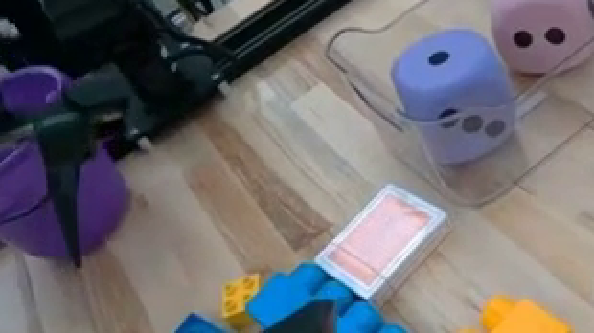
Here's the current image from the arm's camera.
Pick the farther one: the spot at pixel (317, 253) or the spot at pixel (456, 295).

the spot at pixel (317, 253)

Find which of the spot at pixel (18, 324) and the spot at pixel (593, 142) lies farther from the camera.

the spot at pixel (18, 324)

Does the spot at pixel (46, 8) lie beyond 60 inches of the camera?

no

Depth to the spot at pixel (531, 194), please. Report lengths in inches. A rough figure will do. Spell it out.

eighteen inches

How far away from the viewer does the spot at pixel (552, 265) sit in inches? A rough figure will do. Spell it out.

sixteen inches

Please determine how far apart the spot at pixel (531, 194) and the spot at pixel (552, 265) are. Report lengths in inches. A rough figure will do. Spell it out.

three inches

